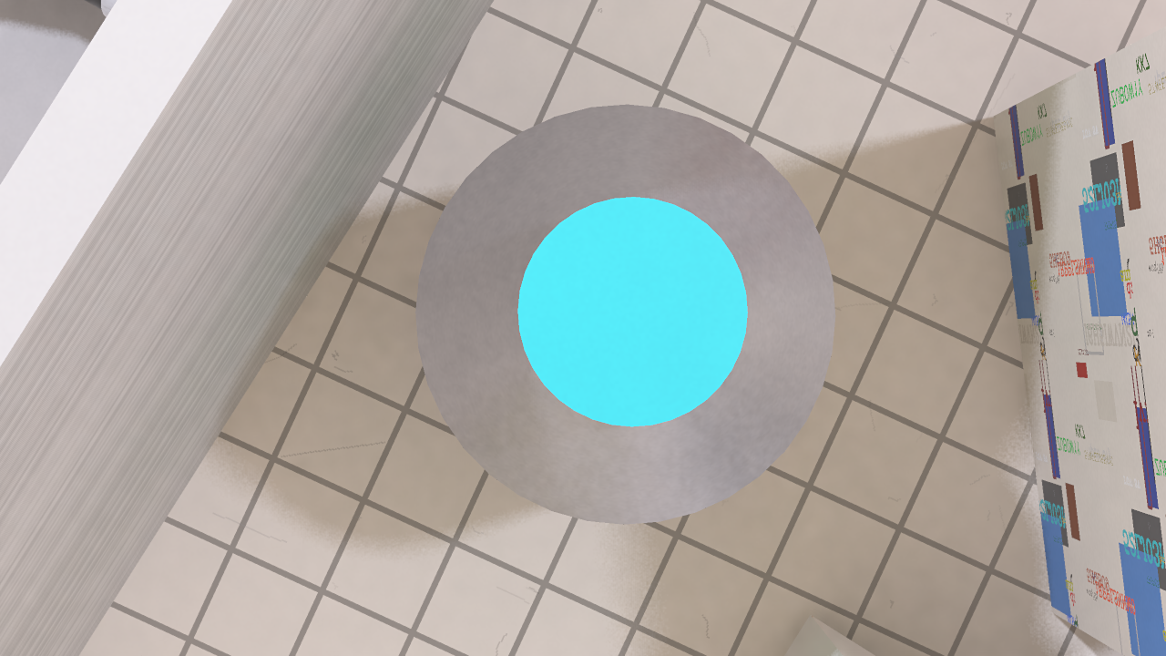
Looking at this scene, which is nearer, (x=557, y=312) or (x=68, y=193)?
(x=68, y=193)

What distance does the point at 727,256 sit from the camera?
0.234 metres

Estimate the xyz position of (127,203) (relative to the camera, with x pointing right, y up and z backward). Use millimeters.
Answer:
(-51, 14, -202)

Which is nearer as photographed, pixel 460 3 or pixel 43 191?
pixel 43 191

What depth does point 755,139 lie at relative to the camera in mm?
363

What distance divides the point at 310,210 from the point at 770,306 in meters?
0.093

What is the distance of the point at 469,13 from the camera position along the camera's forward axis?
34.5 cm

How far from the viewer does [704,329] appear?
23.4 cm

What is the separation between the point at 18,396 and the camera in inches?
8.16

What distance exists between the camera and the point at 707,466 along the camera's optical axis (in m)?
0.264

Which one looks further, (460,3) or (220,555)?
(220,555)

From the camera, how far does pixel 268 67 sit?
0.739ft

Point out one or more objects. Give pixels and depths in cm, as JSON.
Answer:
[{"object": "bottle", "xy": [625, 314], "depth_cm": 23.4}]

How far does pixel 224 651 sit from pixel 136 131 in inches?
7.57

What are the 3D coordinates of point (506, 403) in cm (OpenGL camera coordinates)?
(-1.1, -1.1, -26.0)

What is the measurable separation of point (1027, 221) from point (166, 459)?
0.168m

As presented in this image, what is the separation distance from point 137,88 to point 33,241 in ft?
0.065

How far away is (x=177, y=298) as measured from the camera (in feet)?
0.834
